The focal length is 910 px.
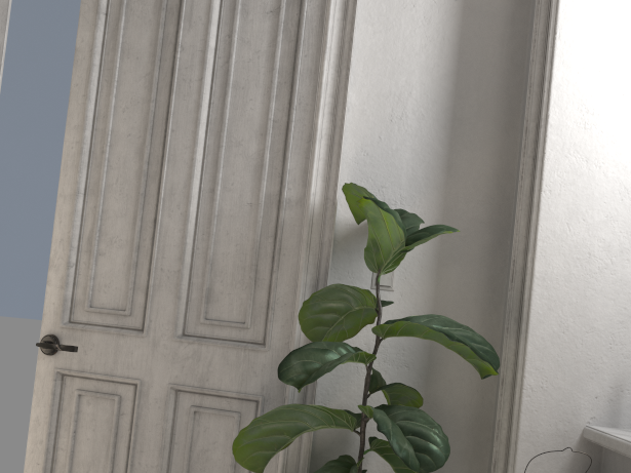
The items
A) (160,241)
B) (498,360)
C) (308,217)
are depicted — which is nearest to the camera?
(498,360)

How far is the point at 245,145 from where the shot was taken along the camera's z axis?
3297mm

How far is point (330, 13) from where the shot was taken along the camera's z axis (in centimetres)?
319

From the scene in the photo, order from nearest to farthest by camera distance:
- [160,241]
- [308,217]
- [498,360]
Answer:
1. [498,360]
2. [308,217]
3. [160,241]

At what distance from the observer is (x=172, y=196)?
3.36 metres

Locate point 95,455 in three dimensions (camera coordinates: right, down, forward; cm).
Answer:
(-81, 81, 337)

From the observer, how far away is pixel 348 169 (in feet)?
10.4

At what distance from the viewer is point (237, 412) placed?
3.17m

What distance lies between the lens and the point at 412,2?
321cm

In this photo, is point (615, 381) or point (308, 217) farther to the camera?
point (308, 217)

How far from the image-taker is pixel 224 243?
10.8 feet

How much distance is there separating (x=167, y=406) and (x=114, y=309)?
43 centimetres

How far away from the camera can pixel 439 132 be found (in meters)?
3.17

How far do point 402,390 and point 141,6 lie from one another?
1.78m

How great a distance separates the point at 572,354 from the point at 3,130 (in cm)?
4298

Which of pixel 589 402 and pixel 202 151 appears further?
pixel 202 151

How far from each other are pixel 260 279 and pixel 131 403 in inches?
26.5

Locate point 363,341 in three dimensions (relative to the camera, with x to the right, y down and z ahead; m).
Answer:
(0.17, 0.36, 3.10)

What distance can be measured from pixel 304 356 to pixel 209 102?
3.89ft

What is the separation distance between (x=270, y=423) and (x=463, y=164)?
111 cm

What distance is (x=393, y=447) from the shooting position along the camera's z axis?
242 centimetres

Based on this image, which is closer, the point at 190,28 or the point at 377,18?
the point at 377,18

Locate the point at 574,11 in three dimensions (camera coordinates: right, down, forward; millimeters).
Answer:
(810, -703, 2841)
